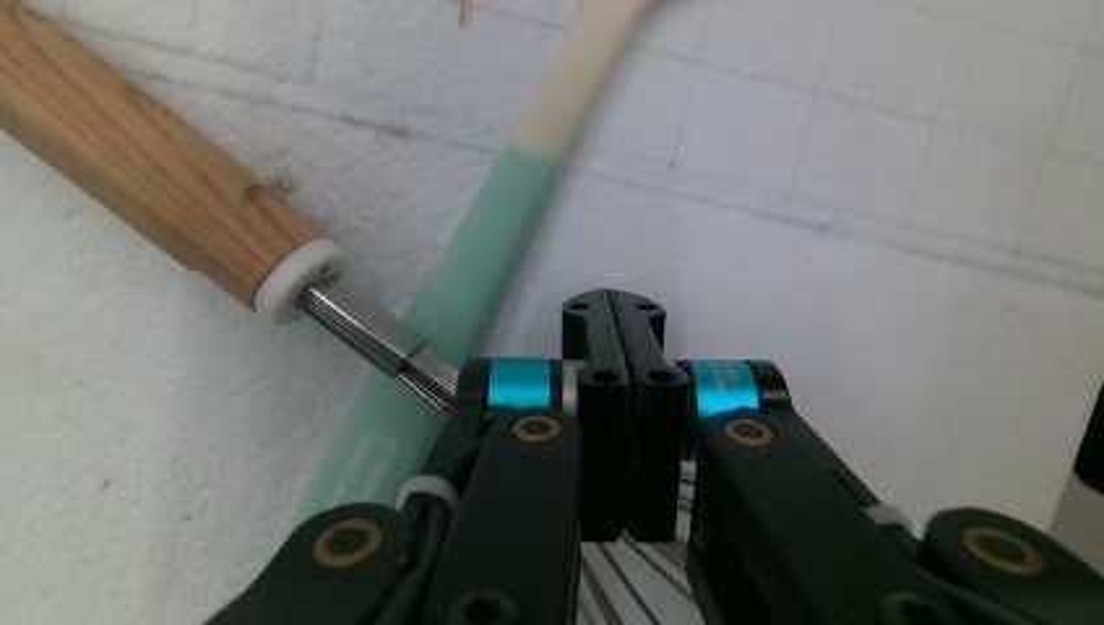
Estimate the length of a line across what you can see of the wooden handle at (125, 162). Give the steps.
Actual span: about 1.9 cm
Edge pixels: (99, 198), (165, 111)
Span in pixels = sqrt((165 - 99)^2 + (198 - 111)^2) = 109 px
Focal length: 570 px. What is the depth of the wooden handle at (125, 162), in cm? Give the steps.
Depth = focal length * actual span / span in pixels = 570 * 1.9 / 109 = 9.9 cm
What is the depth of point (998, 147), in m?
0.112
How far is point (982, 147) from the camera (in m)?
0.112
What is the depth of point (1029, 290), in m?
0.117
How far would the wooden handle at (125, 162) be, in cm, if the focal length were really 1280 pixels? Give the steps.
Depth = focal length * actual span / span in pixels = 1280 * 1.9 / 109 = 22.3 cm
